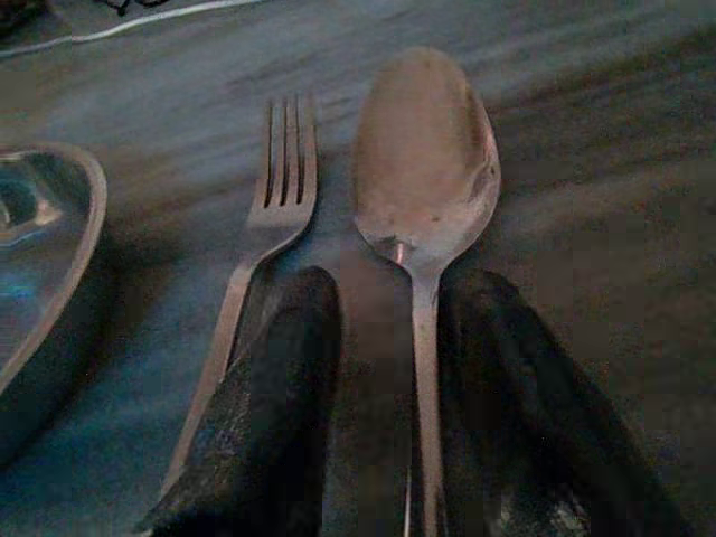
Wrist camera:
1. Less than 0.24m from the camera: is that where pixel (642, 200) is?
yes
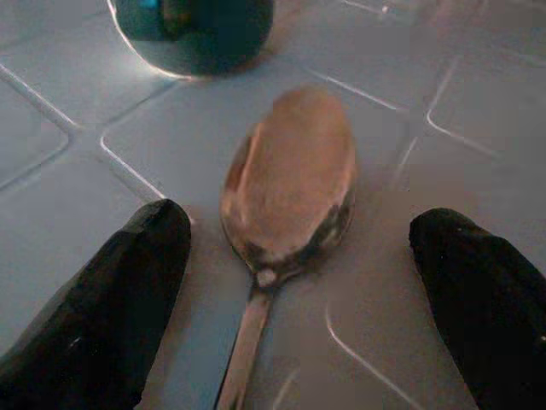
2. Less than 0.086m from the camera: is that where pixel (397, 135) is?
no
